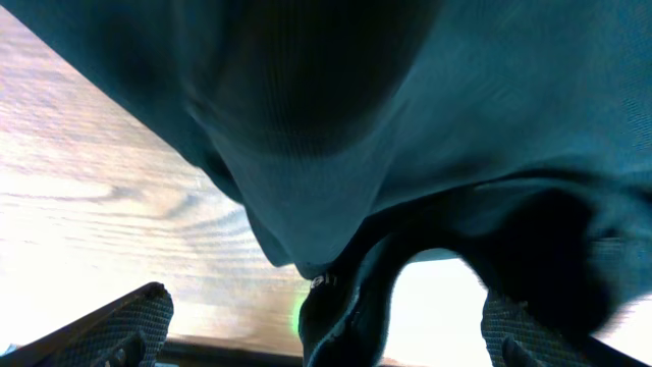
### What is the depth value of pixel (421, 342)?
26.2 centimeters

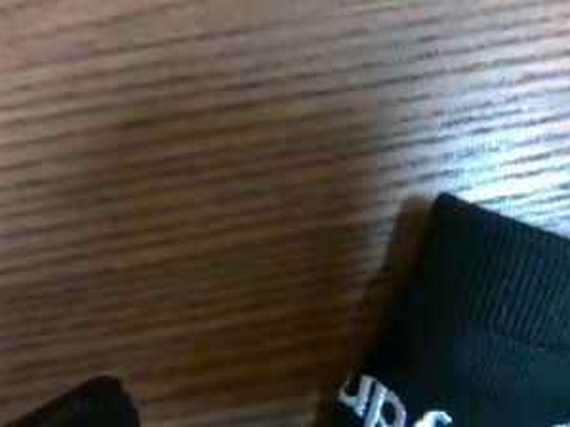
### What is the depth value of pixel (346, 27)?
11.2 centimeters

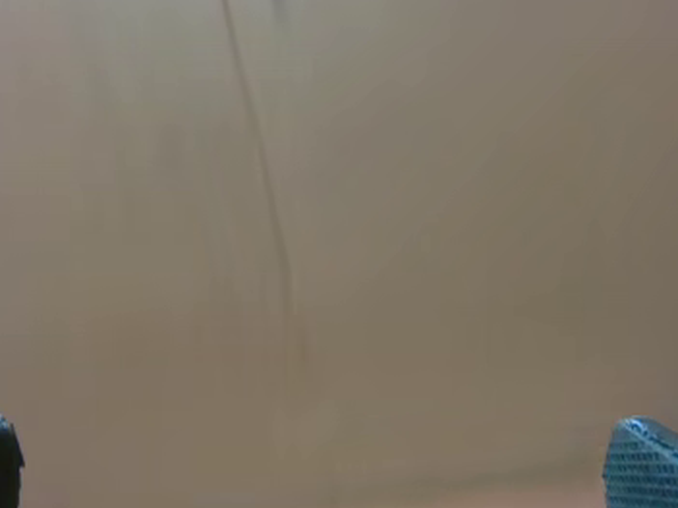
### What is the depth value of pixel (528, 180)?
59.1 centimeters

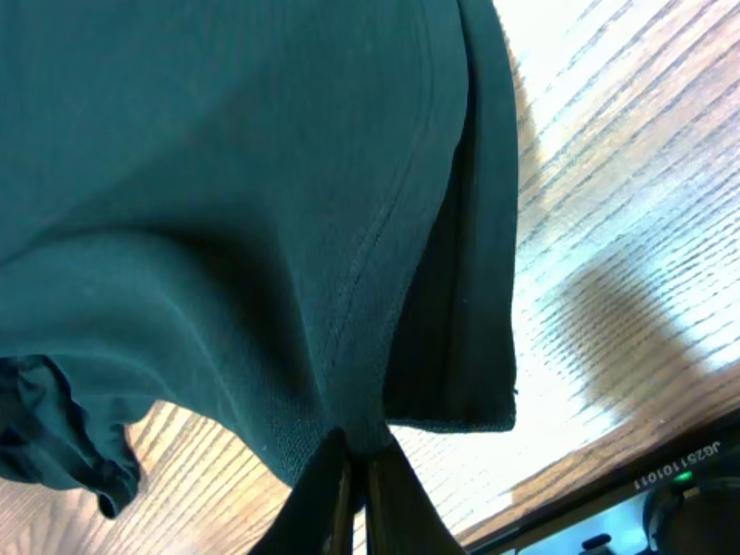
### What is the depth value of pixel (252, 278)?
26.1 centimeters

